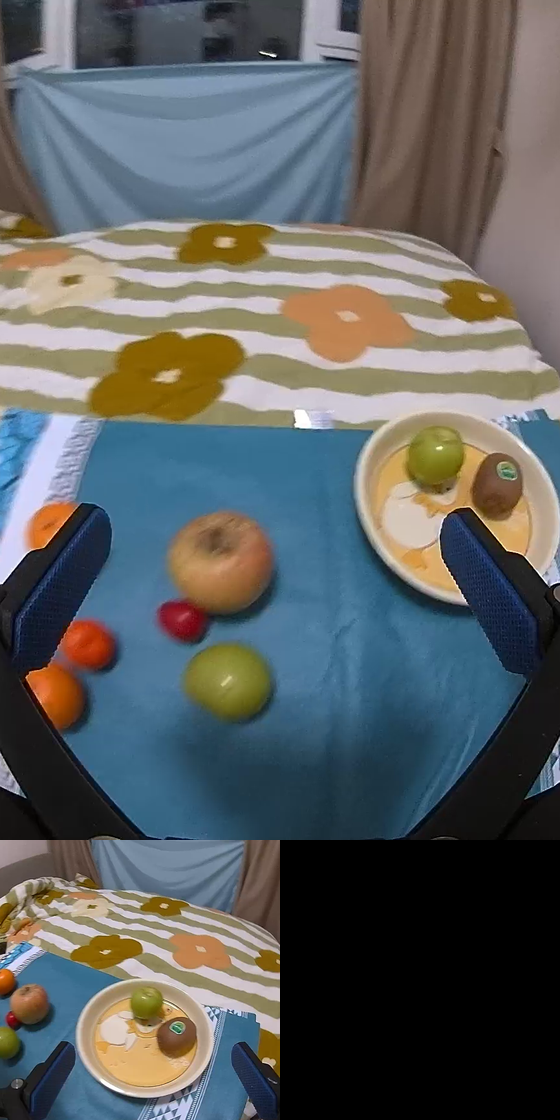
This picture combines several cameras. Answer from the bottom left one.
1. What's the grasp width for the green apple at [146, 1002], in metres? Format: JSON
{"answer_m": 0.050}
